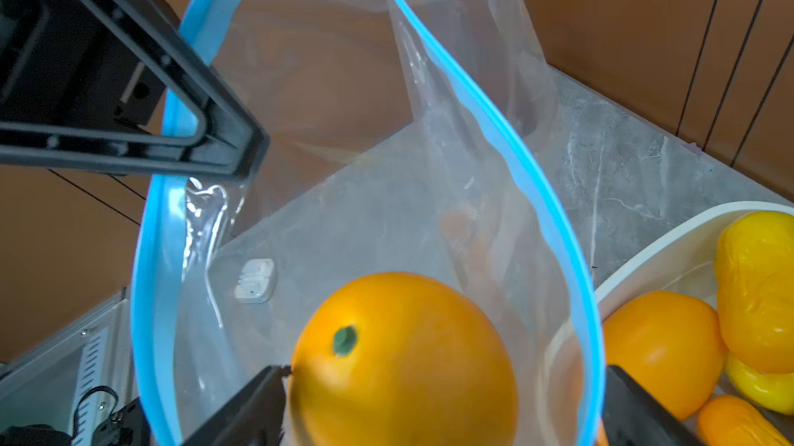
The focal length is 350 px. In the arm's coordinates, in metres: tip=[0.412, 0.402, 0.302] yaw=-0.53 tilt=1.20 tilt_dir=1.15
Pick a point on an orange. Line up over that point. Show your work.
Orange: pixel (402, 388)
Where the gripper would land: (444, 384)
Gap right in the image ~ -0.007 m
Gap up in the image ~ -0.003 m
Image right, in the arm's axes = (cos(yaw), sin(yaw)) = (cos(-0.53), sin(-0.53)) = (0.863, -0.506)
Image up, in the arm's axes = (-sin(yaw), cos(yaw)) = (0.506, 0.863)
Move = gap right * image right + gap up * image up = -0.007 * (0.863, -0.506) + (-0.003) * (0.506, 0.863) = (-0.008, 0.001) m
Target = tip + move = (0.412, 0.402) + (-0.008, 0.001) = (0.404, 0.403) m
Length of the move = sqrt((-0.008)**2 + 0.001**2) = 0.008 m
Lined up before the move (within 0.02 m)? 0.008 < 0.02, so yes
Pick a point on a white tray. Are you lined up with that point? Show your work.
White tray: pixel (708, 227)
Where the gripper would land: (444, 384)
Gap right in the image ~ 0.183 m
Gap up in the image ~ 0.152 m
Image right, in the arm's axes = (cos(yaw), sin(yaw)) = (cos(-0.53), sin(-0.53)) = (0.863, -0.506)
Image up, in the arm's axes = (-sin(yaw), cos(yaw)) = (0.506, 0.863)
Move = gap right * image right + gap up * image up = 0.183 * (0.863, -0.506) + 0.152 * (0.506, 0.863) = (0.235, 0.039) m
Target = tip + move = (0.412, 0.402) + (0.235, 0.039) = (0.647, 0.441) m
Length of the move = sqrt(0.235**2 + 0.039**2) = 0.238 m
Lined up (within 0.02 m)? 0.238 >= 0.02, so no
